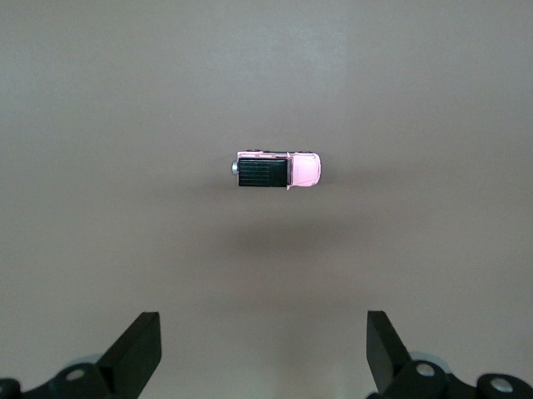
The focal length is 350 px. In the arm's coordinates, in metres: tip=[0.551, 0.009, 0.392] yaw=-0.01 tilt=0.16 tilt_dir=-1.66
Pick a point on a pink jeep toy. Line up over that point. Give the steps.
Pink jeep toy: at (256, 167)
Going straight down, the gripper lands at: (282, 169)
Error right in the image: about -0.035 m
Error up in the image: about 0.003 m
Image right, in the arm's axes = (cos(yaw), sin(yaw)) = (cos(-0.01), sin(-0.01)) = (1.000, -0.010)
Image up, in the arm's axes = (-sin(yaw), cos(yaw)) = (0.010, 1.000)
Move = error right * image right + error up * image up = -0.035 * (1.000, -0.010) + 0.003 * (0.010, 1.000) = (-0.035, 0.003) m
Target = tip + move = (0.551, 0.009) + (-0.035, 0.003) = (0.516, 0.012) m
Distance to move = sqrt((-0.035)^2 + 0.003^2) = 0.035 m
Lined up before the move (within 0.02 m)? 0.035 >= 0.02, so no
